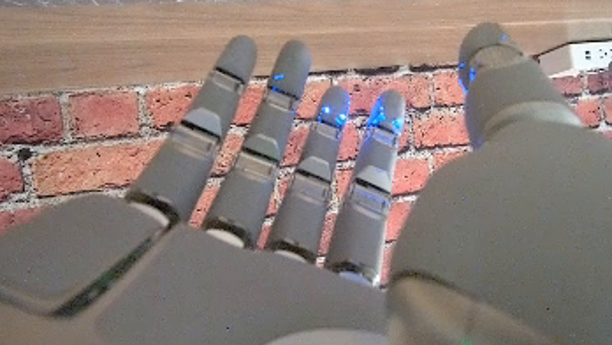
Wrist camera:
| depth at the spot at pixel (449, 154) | 705 millimetres |
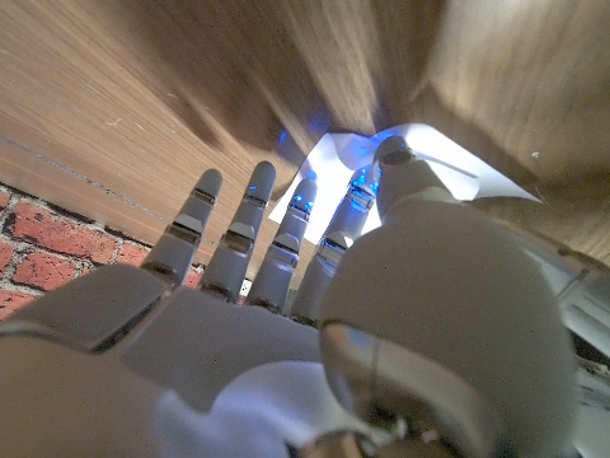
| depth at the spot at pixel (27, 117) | 199 millimetres |
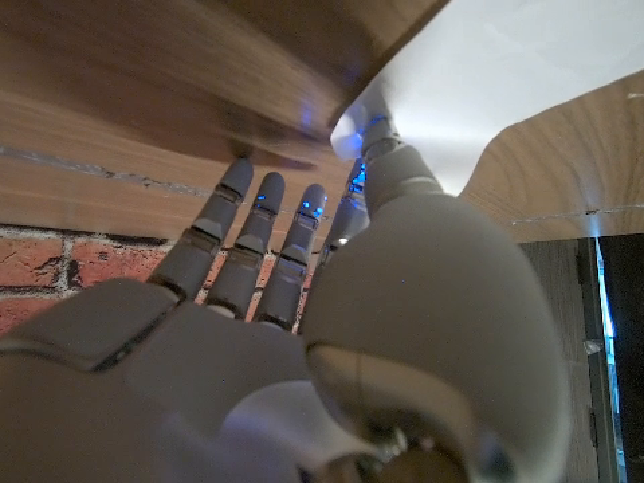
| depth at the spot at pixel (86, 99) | 107 millimetres |
